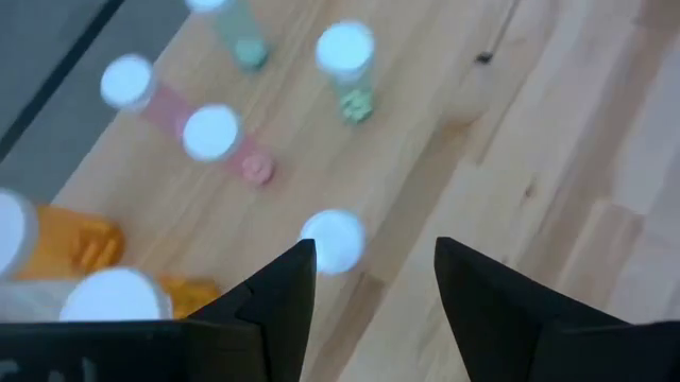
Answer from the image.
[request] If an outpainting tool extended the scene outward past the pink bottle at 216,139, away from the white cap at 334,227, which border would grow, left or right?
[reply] left
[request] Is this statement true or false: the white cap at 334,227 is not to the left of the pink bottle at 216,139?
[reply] true
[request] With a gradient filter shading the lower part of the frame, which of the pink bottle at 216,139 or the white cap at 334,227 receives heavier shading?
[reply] the white cap
